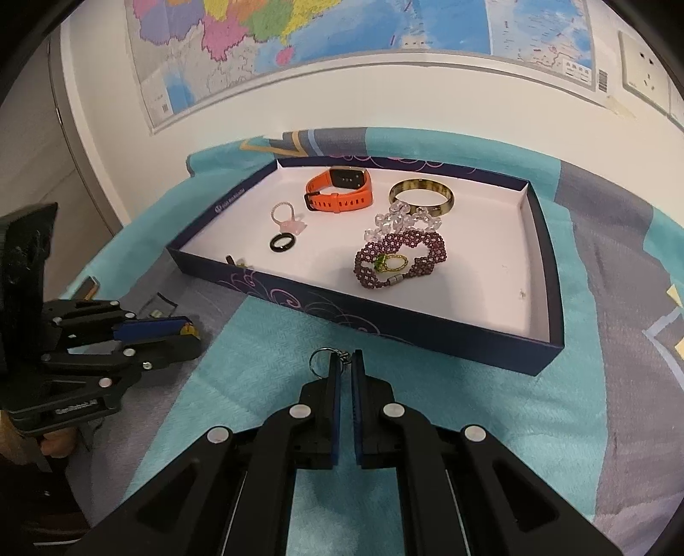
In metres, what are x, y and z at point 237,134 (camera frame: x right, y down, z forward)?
(-0.200, -0.303, 0.397)

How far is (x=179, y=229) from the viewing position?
0.287 metres

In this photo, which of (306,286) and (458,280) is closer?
(306,286)

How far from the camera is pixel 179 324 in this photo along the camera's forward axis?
15.8cm

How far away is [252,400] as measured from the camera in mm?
130

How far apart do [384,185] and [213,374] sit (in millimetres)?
231

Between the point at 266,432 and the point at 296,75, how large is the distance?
1.367 feet

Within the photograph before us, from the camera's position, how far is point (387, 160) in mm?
244

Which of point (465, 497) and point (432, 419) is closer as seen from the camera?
point (465, 497)

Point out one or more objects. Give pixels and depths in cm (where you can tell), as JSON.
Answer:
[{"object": "black ring", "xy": [282, 243]}, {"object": "pink ring", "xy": [287, 216]}, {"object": "orange watch", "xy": [340, 190]}, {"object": "tortoiseshell bangle", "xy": [421, 195]}, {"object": "dark blue tray", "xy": [385, 317], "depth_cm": 12.7}, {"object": "purple bead bracelet", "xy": [400, 257]}]

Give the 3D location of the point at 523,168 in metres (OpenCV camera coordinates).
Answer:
(0.210, -0.148, 0.226)

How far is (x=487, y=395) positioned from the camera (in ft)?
0.363

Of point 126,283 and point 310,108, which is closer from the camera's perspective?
point 126,283

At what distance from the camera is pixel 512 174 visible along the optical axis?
238mm

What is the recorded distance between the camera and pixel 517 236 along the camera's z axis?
0.598 feet

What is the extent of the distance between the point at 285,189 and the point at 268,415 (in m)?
0.253

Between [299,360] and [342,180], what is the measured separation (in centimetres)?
19.6

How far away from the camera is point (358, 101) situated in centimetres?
28.0
